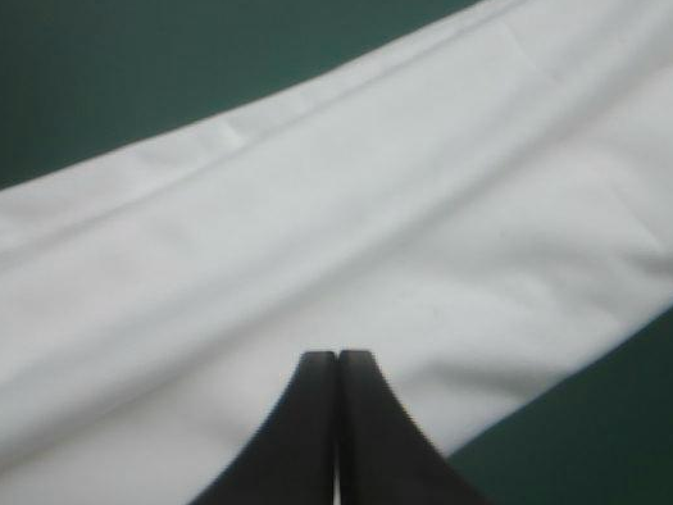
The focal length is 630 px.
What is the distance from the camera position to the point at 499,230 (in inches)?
10.11

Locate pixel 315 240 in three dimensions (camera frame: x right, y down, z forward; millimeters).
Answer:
(-8, -5, 240)

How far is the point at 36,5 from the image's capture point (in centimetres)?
22.9

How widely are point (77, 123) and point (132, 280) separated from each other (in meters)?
0.060

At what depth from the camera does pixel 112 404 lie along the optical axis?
0.709ft

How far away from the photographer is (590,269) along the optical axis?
0.861 feet

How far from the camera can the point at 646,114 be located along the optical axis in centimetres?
28.1

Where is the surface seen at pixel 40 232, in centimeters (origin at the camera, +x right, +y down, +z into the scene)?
(-10.2, -0.7, 21.9)

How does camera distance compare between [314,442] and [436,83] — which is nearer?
[314,442]

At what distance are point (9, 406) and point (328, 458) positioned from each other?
6.40 inches

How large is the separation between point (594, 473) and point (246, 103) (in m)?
0.198

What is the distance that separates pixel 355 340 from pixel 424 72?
4.46 inches

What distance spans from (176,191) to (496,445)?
0.154 m

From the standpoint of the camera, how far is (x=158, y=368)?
0.221 meters

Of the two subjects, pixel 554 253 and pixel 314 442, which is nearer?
pixel 314 442

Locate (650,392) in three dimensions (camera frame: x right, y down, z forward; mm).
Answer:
(128, 57, 263)

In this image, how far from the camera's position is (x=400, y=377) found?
0.785 ft

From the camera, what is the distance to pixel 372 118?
0.252 metres

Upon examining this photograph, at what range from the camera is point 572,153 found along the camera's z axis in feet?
0.890

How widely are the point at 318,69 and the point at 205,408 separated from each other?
0.444ft

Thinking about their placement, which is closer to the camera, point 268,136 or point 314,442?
point 314,442
